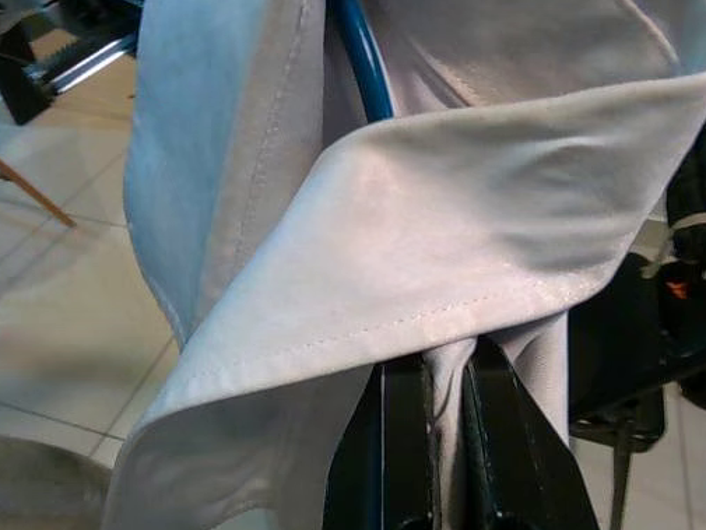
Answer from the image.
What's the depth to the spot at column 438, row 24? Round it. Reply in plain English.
The camera sees the spot at column 438, row 24 at a depth of 10 cm.
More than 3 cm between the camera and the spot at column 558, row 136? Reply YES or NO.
YES
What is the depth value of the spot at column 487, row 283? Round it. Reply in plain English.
The spot at column 487, row 283 lies at roughly 9 cm from the camera.
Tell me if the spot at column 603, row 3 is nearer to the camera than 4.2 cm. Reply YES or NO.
NO
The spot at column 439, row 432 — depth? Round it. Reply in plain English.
The spot at column 439, row 432 sits 7 cm from the camera.
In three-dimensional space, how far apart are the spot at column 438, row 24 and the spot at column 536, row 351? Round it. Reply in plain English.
The 3D distance between the spot at column 438, row 24 and the spot at column 536, row 351 comes to 6 cm.
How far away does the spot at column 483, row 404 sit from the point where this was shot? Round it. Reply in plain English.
The distance from the camera to the spot at column 483, row 404 is 7 cm.
